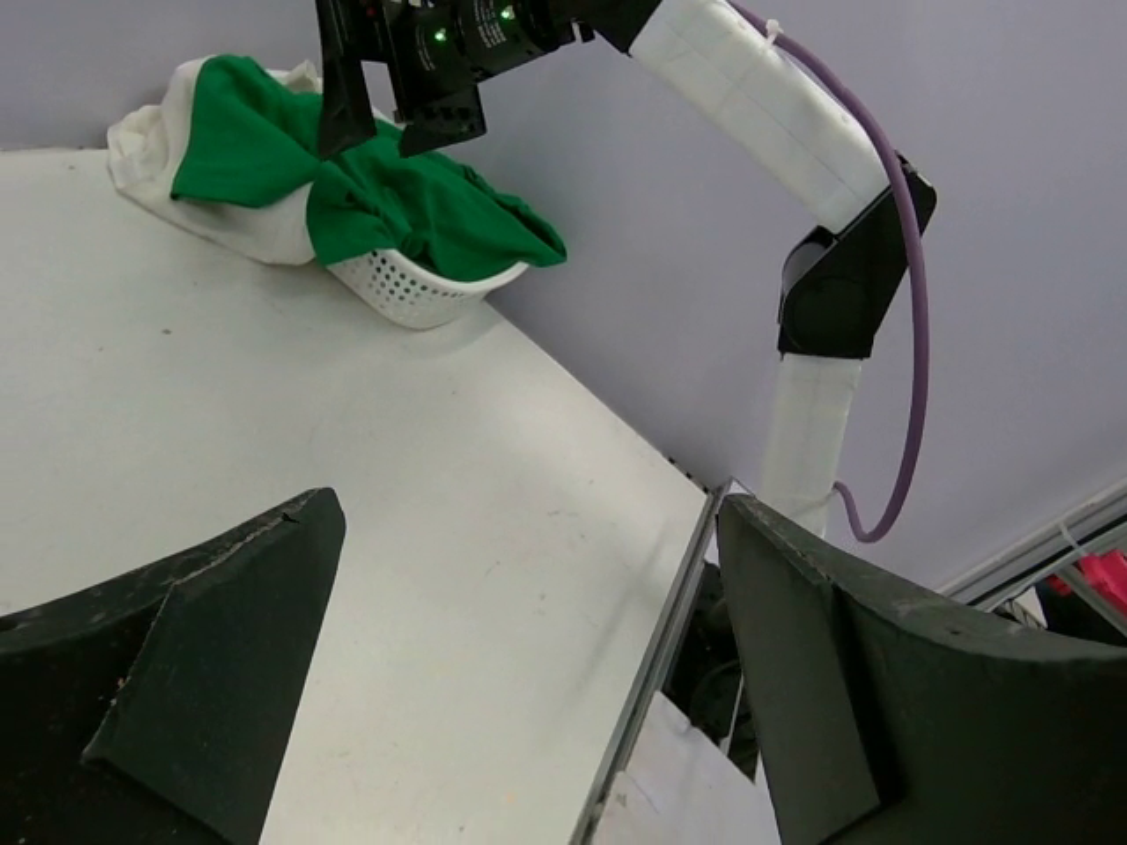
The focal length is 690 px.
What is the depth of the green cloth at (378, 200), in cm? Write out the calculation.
True size ≈ 35.1 cm
Edge pixels: (191, 118), (516, 262)
Apparent size = √((516 - 191)² + (262 - 118)²) = 355 px
Distance from the camera = focal length · true size / apparent size = 690 · 35.1 / 355 = 68.2 cm
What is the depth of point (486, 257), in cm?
78.4
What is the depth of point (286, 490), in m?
0.520
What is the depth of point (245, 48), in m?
0.756
